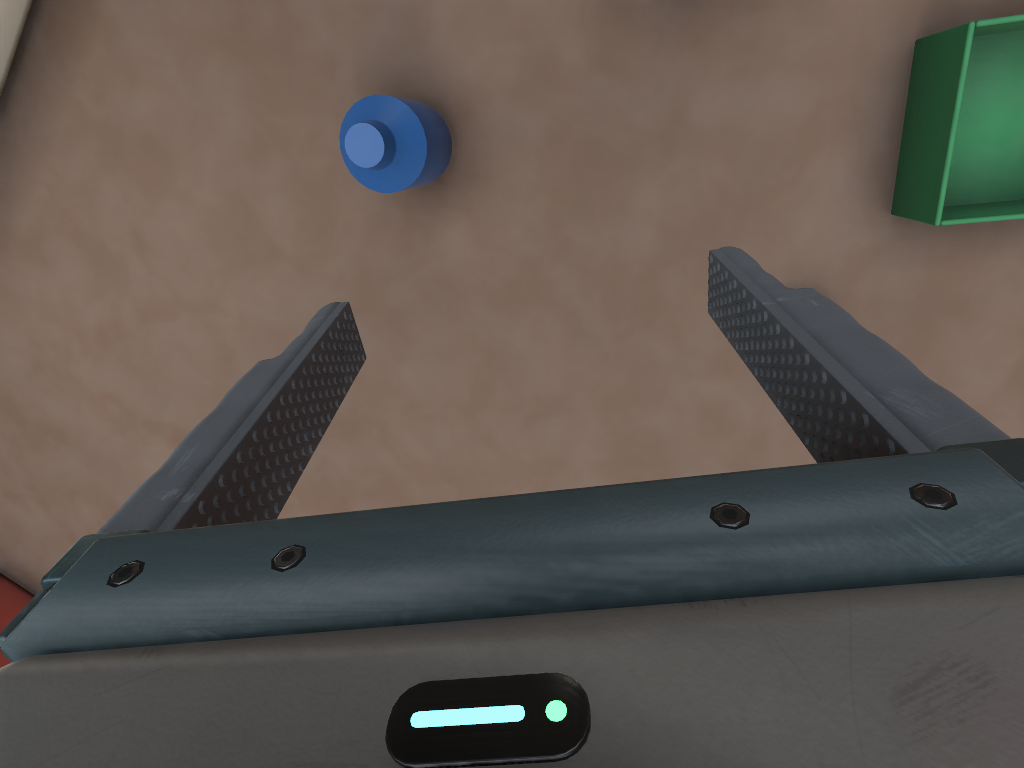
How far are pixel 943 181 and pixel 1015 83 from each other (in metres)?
0.09

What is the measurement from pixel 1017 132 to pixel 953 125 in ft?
0.26

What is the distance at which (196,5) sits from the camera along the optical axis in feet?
1.24

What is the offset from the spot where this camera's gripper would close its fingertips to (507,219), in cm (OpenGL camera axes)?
(-0.9, 9.0, -19.9)

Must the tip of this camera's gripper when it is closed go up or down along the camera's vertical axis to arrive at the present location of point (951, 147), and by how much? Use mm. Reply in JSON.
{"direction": "up", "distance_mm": 99}

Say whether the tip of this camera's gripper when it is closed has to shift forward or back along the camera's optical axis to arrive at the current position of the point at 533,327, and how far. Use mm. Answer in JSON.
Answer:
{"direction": "forward", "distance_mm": 228}

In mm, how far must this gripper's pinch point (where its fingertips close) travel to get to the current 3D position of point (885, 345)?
115

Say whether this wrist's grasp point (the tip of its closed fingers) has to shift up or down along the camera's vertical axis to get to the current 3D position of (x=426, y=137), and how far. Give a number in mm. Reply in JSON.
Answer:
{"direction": "up", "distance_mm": 116}

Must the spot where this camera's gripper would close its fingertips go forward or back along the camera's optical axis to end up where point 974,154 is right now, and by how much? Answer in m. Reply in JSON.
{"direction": "forward", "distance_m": 0.139}

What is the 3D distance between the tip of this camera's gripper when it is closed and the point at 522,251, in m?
0.22

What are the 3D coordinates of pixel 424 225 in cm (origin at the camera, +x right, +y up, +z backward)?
(-6.5, 11.7, -41.5)

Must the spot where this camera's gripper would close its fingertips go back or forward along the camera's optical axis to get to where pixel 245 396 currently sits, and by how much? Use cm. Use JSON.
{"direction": "back", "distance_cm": 5.9}

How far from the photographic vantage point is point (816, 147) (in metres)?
0.36

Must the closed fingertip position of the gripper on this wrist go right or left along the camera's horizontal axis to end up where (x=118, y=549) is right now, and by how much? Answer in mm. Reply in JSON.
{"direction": "left", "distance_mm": 65}

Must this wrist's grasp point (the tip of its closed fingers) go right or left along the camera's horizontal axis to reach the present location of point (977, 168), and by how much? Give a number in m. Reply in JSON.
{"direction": "right", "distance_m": 0.282}

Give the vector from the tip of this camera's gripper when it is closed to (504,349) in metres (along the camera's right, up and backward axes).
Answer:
(-0.012, -0.001, -0.238)

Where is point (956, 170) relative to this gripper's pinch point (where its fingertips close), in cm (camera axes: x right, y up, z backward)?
(27.1, 10.5, -14.3)

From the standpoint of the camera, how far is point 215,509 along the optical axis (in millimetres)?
117

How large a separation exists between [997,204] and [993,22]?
11.1cm

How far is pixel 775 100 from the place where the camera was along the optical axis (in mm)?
352
